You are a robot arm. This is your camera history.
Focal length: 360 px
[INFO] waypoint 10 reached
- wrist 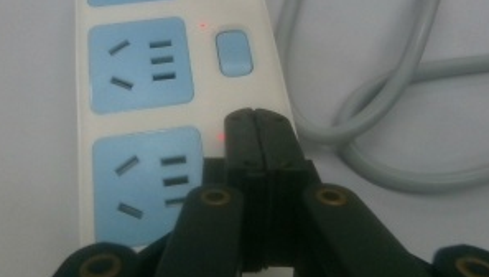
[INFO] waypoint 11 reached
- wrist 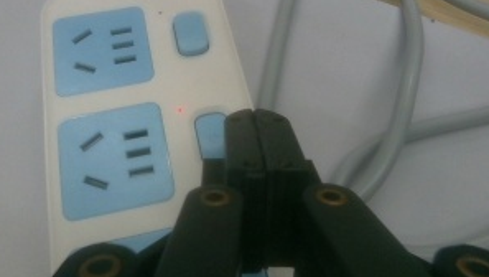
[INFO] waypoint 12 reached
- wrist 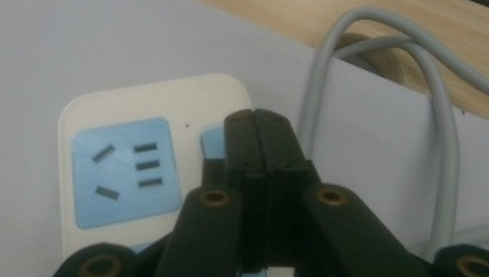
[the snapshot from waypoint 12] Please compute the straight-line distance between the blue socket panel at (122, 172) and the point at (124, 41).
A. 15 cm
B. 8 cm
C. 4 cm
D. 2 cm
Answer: B. 8 cm
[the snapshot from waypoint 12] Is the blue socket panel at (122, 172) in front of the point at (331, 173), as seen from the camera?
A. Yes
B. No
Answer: A. Yes
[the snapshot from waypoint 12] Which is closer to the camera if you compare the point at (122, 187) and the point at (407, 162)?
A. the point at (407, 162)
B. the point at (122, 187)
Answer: B. the point at (122, 187)
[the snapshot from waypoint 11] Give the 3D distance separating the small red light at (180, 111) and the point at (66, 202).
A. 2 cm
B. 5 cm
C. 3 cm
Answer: B. 5 cm
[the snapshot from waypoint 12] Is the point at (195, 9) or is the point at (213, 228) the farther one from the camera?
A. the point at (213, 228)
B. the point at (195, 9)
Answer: B. the point at (195, 9)
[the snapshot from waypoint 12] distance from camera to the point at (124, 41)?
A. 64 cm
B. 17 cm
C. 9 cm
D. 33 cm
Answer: B. 17 cm
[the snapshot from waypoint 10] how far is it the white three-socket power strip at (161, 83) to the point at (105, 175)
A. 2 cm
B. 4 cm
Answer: B. 4 cm
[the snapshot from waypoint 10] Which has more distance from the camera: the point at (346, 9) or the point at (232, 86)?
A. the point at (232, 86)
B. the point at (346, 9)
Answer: B. the point at (346, 9)
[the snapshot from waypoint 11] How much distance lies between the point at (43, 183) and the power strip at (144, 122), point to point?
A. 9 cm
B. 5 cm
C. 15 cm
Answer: B. 5 cm
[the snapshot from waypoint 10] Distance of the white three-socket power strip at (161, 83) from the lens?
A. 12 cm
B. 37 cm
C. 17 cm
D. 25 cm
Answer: A. 12 cm
